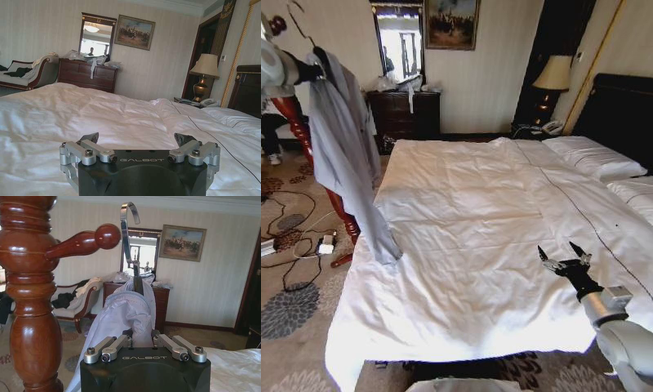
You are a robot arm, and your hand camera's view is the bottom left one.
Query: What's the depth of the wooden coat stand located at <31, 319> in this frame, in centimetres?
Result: 25.5 cm
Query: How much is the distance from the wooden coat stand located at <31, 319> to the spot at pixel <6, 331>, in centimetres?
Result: 309.4 cm
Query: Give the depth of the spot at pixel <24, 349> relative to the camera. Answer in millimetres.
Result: 252 mm
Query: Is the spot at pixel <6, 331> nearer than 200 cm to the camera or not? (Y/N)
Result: N
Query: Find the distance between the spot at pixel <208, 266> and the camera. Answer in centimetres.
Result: 321.1 cm
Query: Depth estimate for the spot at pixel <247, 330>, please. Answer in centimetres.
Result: 326.5 cm
